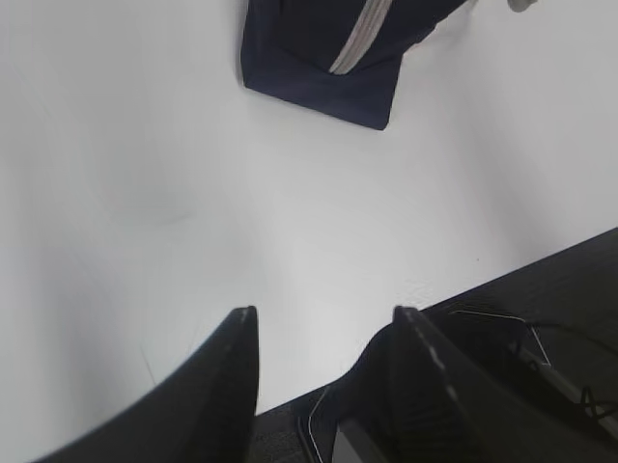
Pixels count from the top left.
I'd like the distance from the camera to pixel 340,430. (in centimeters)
roughly 45 centimeters
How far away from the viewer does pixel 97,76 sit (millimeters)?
roughly 464 millimeters
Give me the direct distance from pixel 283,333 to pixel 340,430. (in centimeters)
roughly 11 centimeters
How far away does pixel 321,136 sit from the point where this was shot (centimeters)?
roughly 47 centimeters
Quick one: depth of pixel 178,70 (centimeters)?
roughly 47 centimeters
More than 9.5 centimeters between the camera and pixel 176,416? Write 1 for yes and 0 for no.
0
